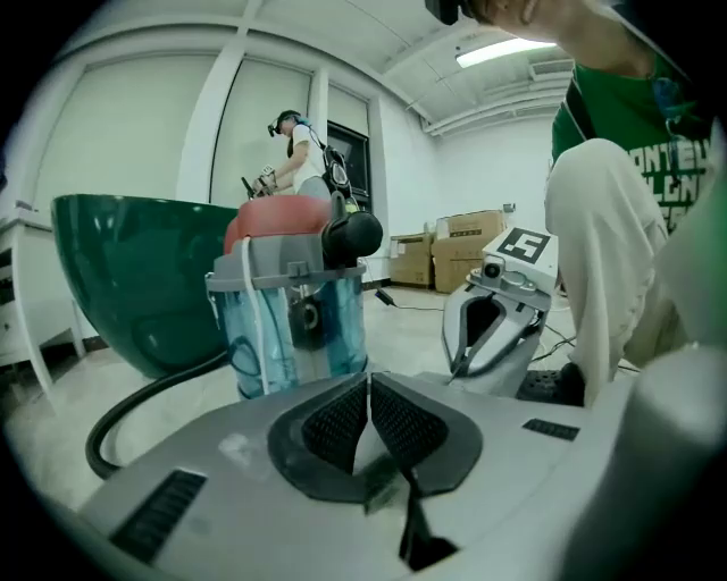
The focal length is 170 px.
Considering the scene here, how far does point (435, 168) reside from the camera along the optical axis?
245.5cm

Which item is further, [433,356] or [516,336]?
[433,356]

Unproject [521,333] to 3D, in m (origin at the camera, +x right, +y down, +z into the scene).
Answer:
(0.147, 0.041, 0.127)

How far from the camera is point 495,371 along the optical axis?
0.117 meters

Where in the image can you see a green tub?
[136, 284]

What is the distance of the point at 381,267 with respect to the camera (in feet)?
6.071

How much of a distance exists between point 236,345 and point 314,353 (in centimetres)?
12.8

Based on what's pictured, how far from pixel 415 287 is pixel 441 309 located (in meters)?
0.679

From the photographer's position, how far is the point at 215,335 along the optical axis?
485 mm

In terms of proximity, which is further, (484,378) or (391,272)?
(391,272)

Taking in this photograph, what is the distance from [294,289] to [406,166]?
248.7cm

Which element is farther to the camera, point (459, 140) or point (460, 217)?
point (459, 140)

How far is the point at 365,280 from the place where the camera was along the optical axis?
172.8cm

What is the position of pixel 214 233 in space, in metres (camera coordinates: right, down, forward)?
(-0.473, -0.176, 0.417)

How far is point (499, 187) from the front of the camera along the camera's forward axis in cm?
196.6

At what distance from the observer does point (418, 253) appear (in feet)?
5.091

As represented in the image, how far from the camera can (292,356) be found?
0.233 m

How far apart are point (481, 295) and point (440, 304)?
3.284 feet

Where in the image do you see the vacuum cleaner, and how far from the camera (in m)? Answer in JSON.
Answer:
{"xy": [299, 305], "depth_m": 0.225}
